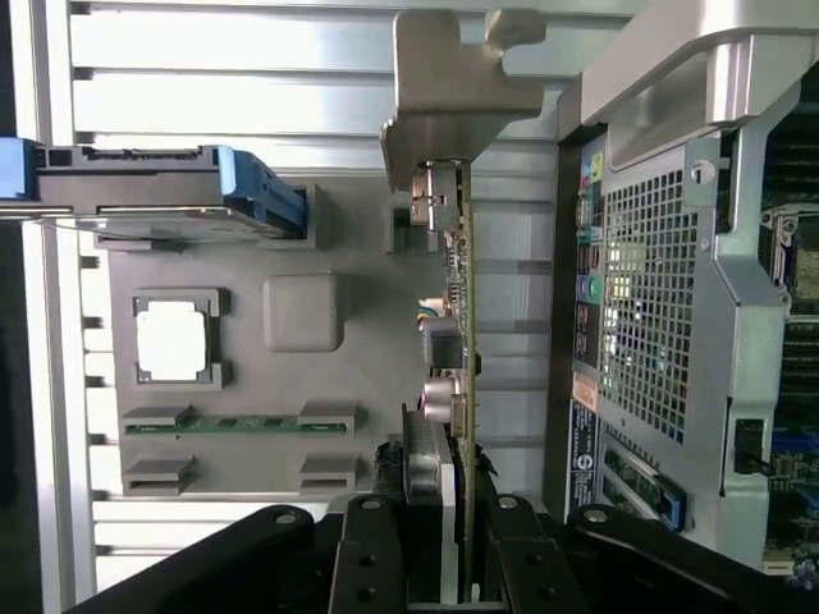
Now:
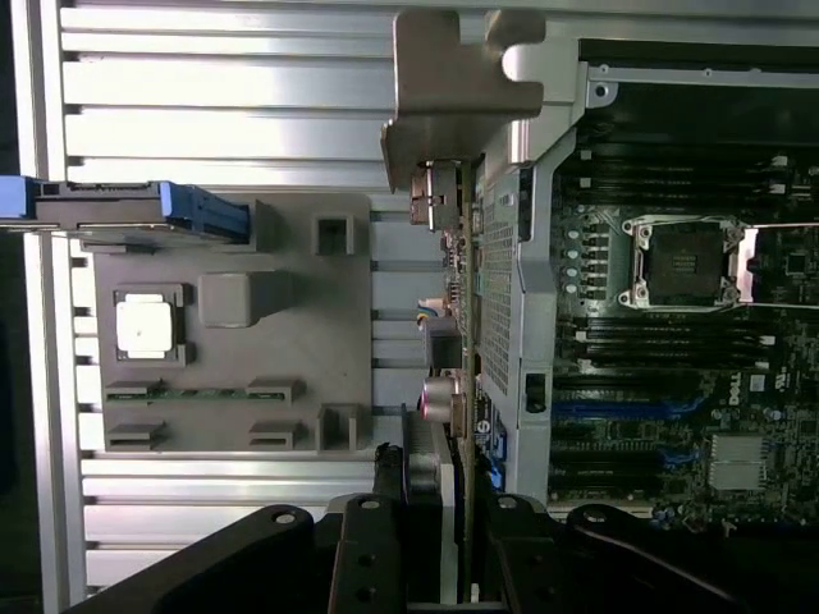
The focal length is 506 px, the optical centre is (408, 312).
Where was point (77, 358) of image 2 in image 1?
[87, 379]
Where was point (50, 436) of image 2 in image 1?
[55, 471]
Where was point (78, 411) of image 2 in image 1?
[89, 443]
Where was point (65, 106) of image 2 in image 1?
[73, 70]
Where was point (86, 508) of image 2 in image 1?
[98, 559]
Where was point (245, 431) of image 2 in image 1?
[294, 470]
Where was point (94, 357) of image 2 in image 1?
[108, 378]
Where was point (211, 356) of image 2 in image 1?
[253, 377]
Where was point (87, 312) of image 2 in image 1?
[100, 323]
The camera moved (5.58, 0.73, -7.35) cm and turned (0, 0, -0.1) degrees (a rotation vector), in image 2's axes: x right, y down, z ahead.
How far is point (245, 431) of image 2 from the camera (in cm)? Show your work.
Match in image 1: (294, 470)
Lens distortion: small
Without the rotation = (294, 470) rotated by (0, 0, 0.1) degrees = (294, 470)
Shift in x = 294 - 245 = 49 px
Pixels from centre = 294 - 408 = -114 px
Depth = (focal length × move right - pixels from centre × move ahead) / shift = (506 × 5.58 - (-114) × (-7.35)) / 49 = (2823.48 - 837.9) / 49 = 1985.58 / 49 = 40.5 cm
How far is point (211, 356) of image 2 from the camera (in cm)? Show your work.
Match in image 1: (253, 377)
Lens distortion: small
Without the rotation = (253, 377) rotated by (0, 0, 0.1) degrees = (253, 377)
Shift in x = 253 - 211 = 42 px
Pixels from centre = 253 - 408 = -155 px
Depth = (focal length × move right - pixels from centre × move ahead) / shift = (506 × 5.58 - (-155) × (-7.35)) / 42 = (2823.48 - 1139.25) / 42 = 1684.23 / 42 = 40.1 cm
